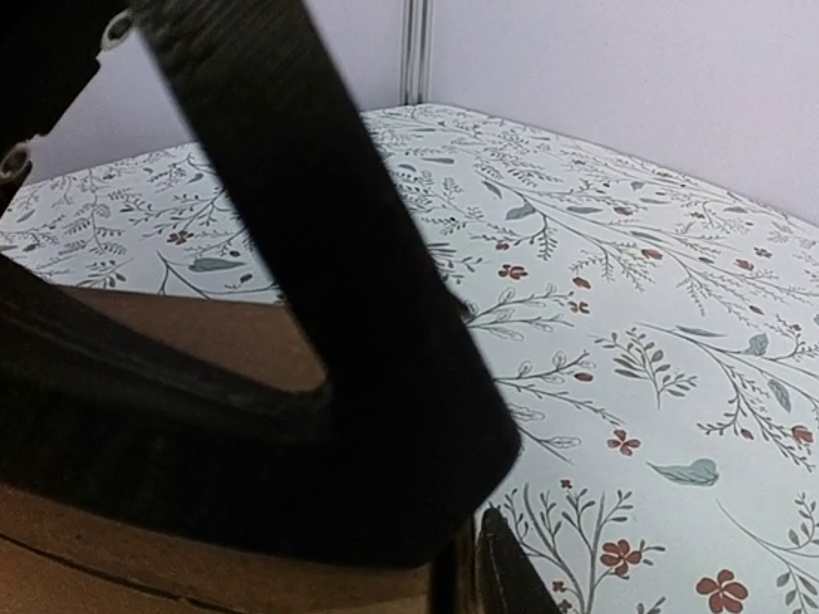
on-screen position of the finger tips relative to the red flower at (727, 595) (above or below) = above
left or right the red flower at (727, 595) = right
